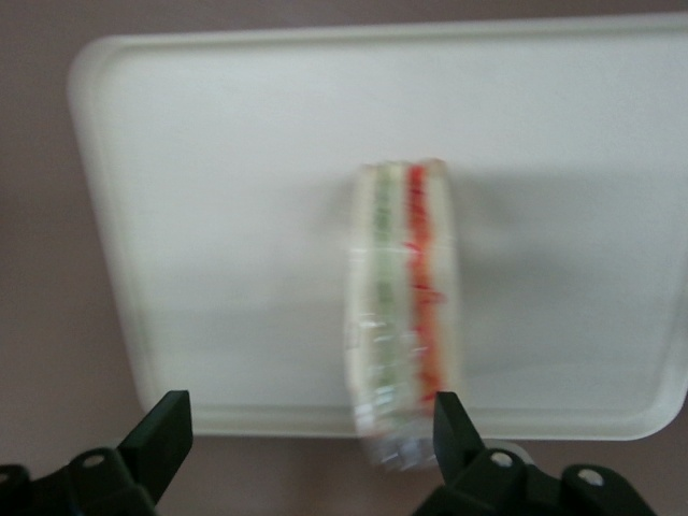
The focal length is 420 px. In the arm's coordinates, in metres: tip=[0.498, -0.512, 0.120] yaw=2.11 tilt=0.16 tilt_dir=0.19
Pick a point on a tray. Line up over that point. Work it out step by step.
Tray: at (214, 214)
Spot straight below the gripper: (337, 288)
Gap right in the picture ≈ -0.077 m
Gap up in the picture ≈ 0.049 m
Picture right, in the arm's axes = (cos(yaw), sin(yaw)) = (cos(2.11), sin(2.11)) = (-0.513, 0.858)
Picture up, in the arm's axes = (-sin(yaw), cos(yaw)) = (-0.858, -0.513)
Move = gap right · picture right + gap up · picture up = -0.077 · (-0.513, 0.858) + 0.049 · (-0.858, -0.513) = (-0.003, -0.091) m
New position = tip + move = (0.498, -0.512) + (-0.003, -0.091) = (0.495, -0.603) m
Distance to move = √((-0.003)² + (-0.091)²) = 0.091 m
Lined up already (within 0.02 m)? 0.091 ≥ 0.02, so no
